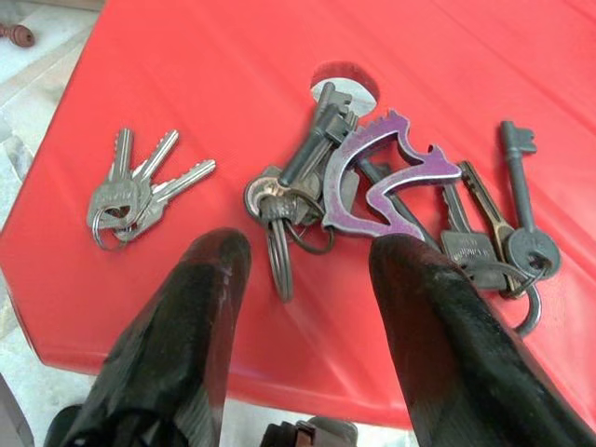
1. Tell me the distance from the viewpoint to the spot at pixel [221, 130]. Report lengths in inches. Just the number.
6.3
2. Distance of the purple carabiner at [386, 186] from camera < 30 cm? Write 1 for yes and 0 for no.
1
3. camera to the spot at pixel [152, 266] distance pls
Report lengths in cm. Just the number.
14.1
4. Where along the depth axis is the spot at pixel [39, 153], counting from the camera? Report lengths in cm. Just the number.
16.0
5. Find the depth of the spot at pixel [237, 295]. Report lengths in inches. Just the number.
3.2
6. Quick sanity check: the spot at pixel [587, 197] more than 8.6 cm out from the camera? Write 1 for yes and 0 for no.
1
